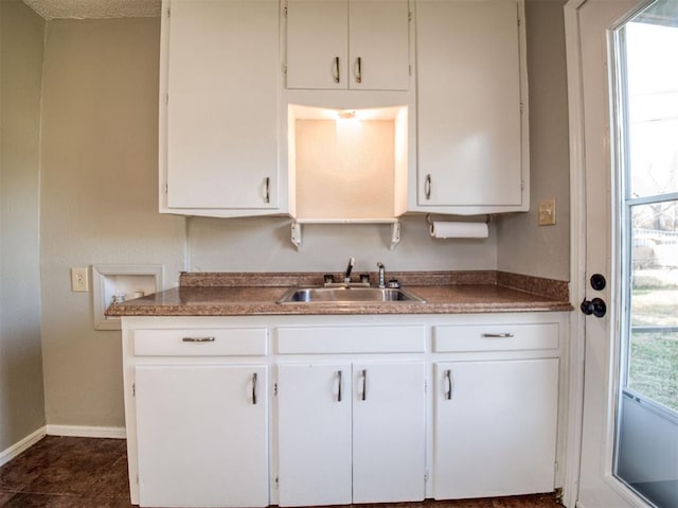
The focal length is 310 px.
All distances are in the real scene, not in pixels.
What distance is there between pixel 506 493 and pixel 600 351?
709 mm

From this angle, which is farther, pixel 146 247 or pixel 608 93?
pixel 146 247

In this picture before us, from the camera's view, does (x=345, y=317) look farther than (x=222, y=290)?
No

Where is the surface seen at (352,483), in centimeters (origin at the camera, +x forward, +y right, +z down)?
(124, 5, 93)

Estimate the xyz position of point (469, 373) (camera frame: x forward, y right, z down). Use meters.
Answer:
(1.25, 0.54, 0.49)

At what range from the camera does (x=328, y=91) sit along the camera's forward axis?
145 cm

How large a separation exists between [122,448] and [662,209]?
264 centimetres

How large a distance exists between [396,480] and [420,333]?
2.02 feet

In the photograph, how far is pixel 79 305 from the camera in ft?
5.71

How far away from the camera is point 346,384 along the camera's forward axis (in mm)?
1226

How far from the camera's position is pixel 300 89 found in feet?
4.74

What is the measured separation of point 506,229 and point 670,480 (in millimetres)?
1156

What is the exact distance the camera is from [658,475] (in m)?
1.02

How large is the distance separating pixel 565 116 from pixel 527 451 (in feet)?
4.70

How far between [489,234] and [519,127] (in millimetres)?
618

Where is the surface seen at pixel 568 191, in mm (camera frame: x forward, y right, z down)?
(1297, 974, -266)

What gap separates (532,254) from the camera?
1.53m

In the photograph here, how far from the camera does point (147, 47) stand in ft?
5.68

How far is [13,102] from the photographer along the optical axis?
1584mm

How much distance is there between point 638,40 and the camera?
1055mm

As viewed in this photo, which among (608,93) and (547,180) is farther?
(547,180)
